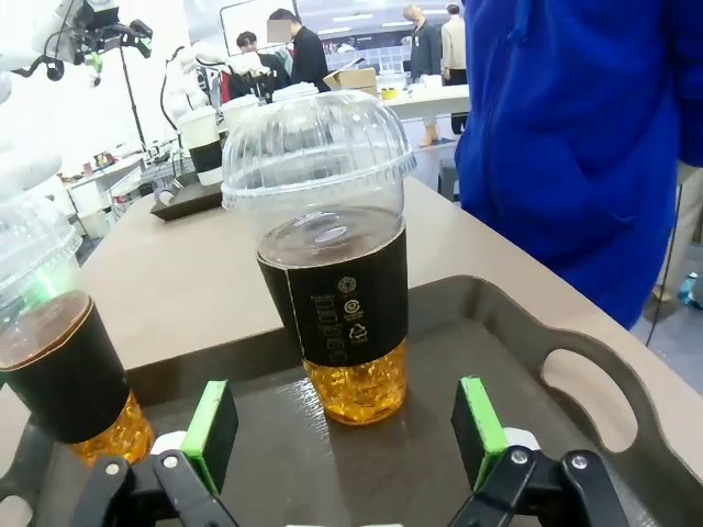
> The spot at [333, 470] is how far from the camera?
approx. 0.207 m
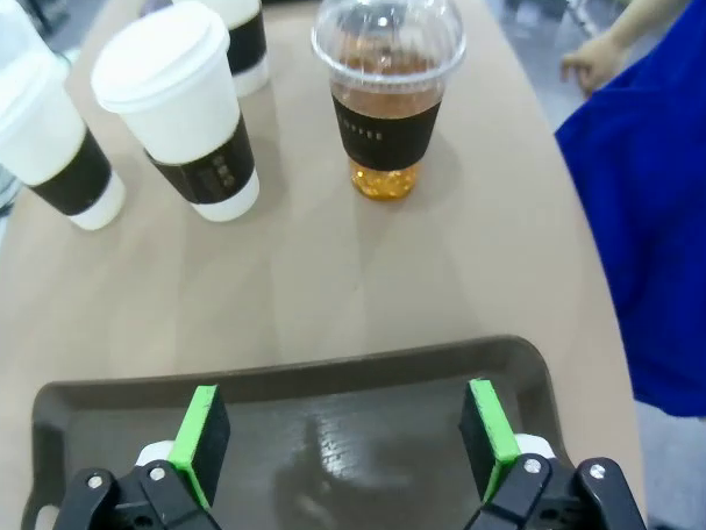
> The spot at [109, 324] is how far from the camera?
approx. 0.310 m
